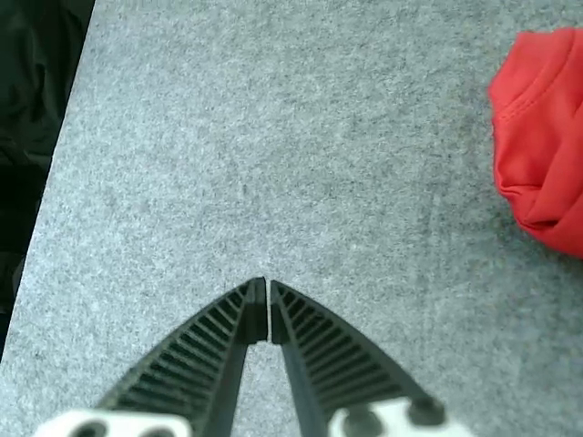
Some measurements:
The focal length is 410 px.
Relative to the surface at (533, 413), the surface at (412, 168) is further back by 5.3 centimetres.
